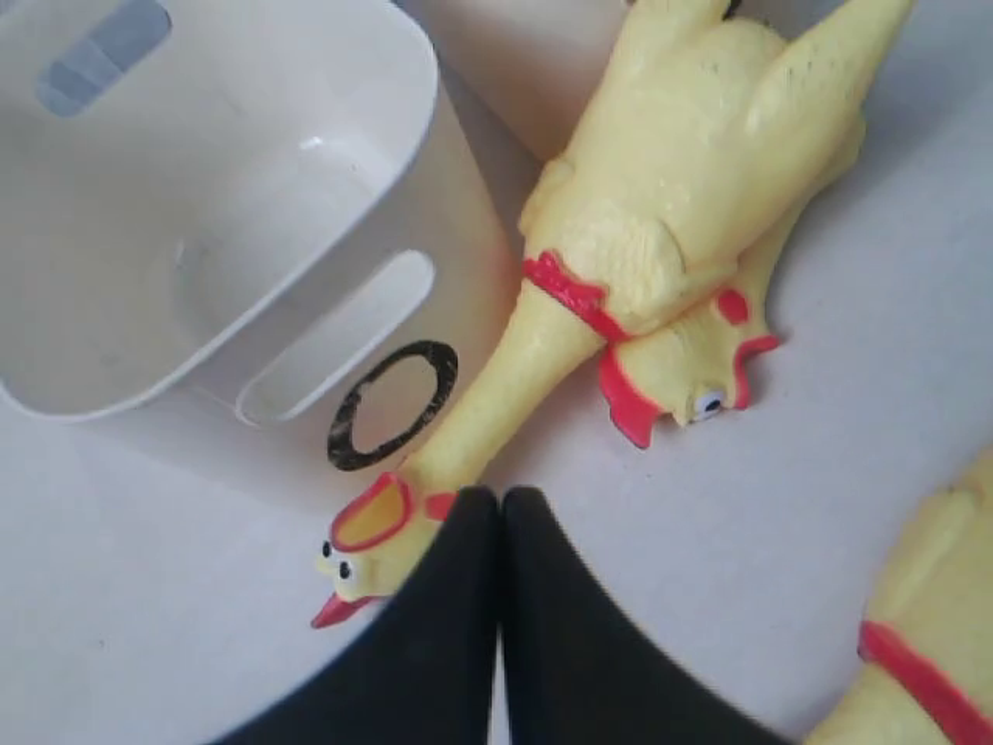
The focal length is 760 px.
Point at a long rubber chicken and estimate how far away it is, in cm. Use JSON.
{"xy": [711, 124], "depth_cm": 26.2}
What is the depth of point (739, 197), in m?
0.268
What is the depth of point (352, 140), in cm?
44.5
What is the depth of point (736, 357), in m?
0.307
